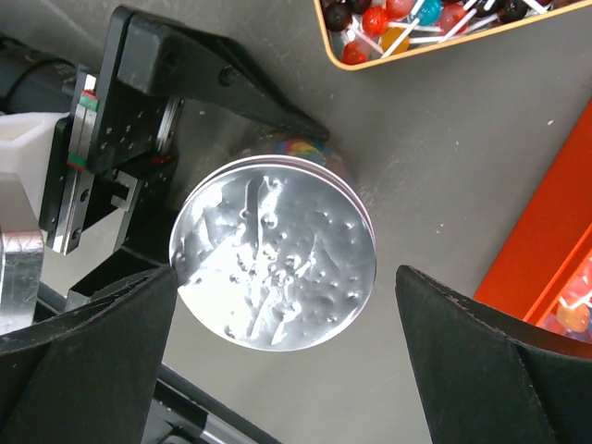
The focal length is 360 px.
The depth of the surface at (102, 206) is 0.189 metres.
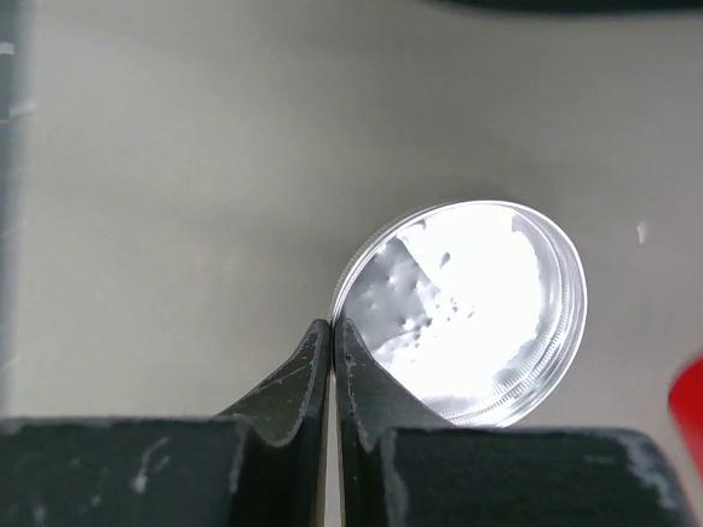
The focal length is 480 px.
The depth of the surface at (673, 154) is 0.177 metres.
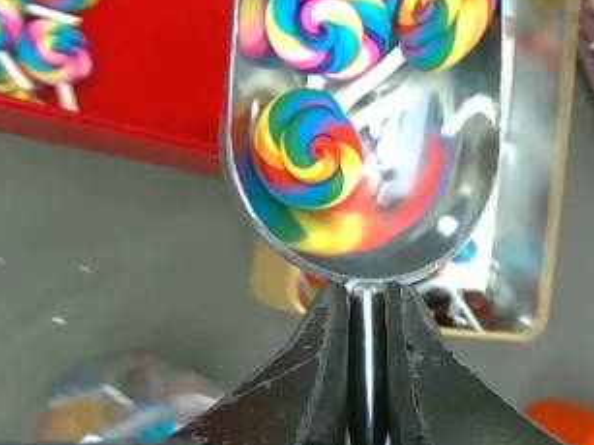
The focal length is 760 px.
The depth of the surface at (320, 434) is 0.080 metres.
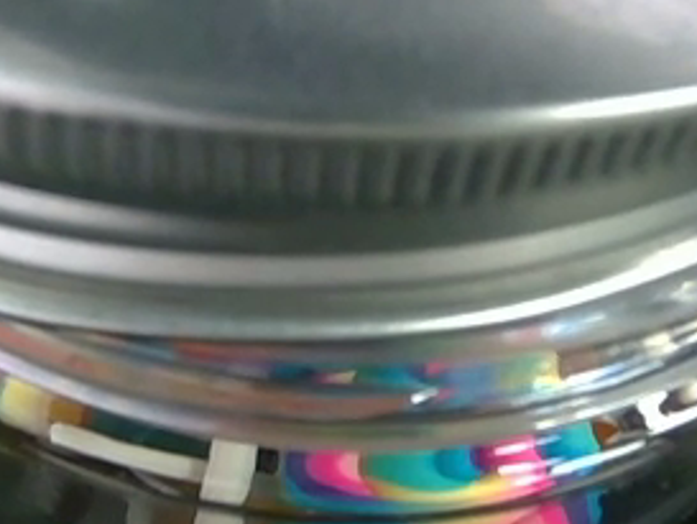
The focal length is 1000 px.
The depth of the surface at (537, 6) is 0.037 metres.
